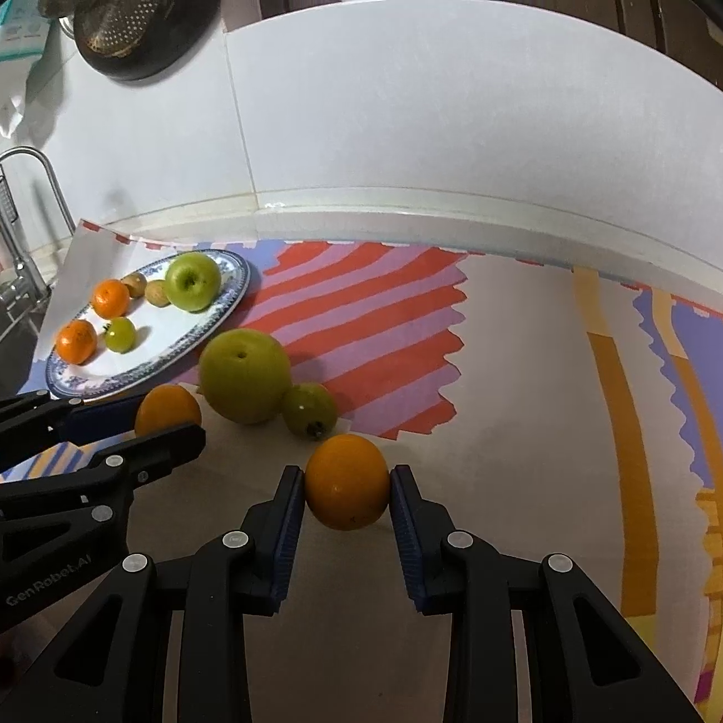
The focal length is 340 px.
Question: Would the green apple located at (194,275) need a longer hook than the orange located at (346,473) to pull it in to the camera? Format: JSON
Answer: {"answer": "yes"}

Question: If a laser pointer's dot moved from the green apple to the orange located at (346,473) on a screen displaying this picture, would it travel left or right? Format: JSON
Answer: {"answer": "right"}

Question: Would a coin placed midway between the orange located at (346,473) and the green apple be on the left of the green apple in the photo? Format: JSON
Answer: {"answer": "no"}

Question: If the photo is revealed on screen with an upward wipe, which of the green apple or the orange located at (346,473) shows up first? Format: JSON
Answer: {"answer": "the orange"}

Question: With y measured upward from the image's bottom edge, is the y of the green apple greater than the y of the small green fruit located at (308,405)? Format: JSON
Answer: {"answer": "yes"}

